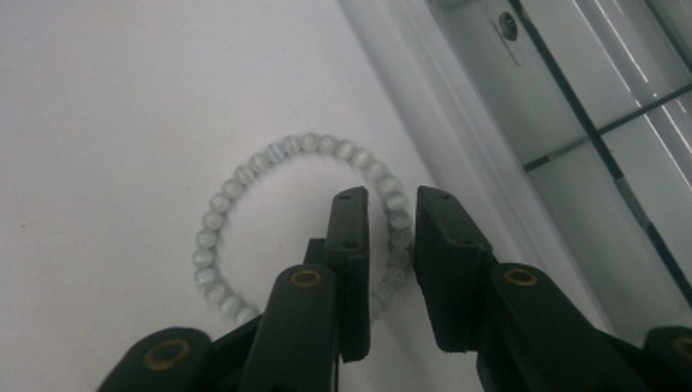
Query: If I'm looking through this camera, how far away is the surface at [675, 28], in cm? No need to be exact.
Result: 11 cm
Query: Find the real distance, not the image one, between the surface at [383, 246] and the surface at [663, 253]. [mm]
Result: 85 mm
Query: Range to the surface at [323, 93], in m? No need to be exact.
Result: 0.12 m
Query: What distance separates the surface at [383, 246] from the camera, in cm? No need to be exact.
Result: 12 cm
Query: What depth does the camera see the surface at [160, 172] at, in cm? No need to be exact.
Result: 12 cm
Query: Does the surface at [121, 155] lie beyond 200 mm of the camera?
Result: no
